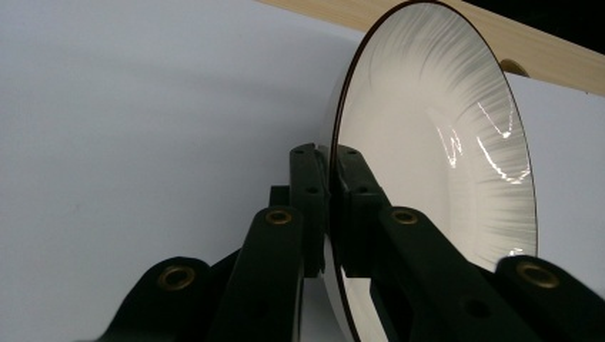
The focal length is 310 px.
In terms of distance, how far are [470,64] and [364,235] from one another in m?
0.152

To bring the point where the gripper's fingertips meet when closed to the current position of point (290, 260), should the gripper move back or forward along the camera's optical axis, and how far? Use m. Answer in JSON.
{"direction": "back", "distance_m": 0.051}

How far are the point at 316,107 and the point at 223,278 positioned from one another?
133 millimetres

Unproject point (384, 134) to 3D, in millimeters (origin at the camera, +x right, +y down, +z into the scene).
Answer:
(48, -21, 181)

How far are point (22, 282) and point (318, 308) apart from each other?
119 millimetres

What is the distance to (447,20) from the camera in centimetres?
16.2

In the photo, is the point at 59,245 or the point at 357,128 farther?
the point at 357,128

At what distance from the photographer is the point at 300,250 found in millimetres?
63

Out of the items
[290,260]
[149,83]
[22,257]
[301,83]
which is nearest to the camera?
[290,260]

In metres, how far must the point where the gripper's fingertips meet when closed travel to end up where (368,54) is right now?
0.070

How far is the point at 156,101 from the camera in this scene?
0.151m

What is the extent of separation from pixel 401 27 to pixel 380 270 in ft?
0.388

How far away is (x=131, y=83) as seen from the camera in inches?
5.89

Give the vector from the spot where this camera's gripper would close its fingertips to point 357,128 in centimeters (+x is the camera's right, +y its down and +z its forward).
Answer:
(2.1, -2.5, 6.0)

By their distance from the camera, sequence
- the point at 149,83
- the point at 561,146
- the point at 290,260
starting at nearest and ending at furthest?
the point at 290,260 < the point at 149,83 < the point at 561,146

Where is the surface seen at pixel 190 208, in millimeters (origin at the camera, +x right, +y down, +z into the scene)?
(-51, 17, 142)

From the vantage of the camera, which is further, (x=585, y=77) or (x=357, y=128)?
(x=585, y=77)

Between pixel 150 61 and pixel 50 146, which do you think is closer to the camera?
pixel 50 146

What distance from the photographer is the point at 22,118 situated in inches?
5.03

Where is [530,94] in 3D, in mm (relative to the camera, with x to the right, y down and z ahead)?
(198, -67, 267)

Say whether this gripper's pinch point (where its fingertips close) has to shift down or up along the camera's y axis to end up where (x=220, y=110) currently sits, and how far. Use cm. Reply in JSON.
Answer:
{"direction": "up", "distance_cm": 3.4}

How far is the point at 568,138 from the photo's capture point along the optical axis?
0.273 meters

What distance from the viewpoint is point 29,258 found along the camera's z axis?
11.4cm

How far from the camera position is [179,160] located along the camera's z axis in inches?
5.79

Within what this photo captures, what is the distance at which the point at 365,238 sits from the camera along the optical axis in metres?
0.081

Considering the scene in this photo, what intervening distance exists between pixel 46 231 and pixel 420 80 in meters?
0.195
